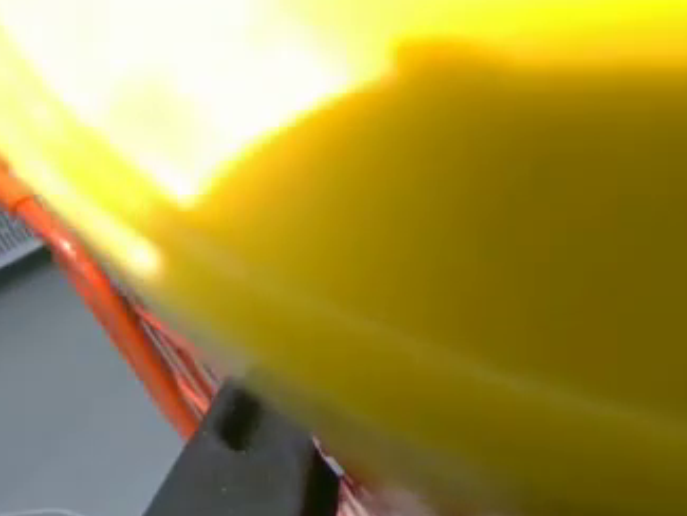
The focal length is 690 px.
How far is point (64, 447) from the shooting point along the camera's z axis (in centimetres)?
138.9

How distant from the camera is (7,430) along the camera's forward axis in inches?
56.65

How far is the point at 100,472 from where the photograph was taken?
1.338m

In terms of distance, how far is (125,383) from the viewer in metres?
1.465

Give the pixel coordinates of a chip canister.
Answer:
[510,208]

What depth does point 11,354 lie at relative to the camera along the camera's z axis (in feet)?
5.164

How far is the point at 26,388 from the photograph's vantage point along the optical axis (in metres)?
1.504

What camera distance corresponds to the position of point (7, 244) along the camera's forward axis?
64.71 inches

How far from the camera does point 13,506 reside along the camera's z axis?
4.322ft
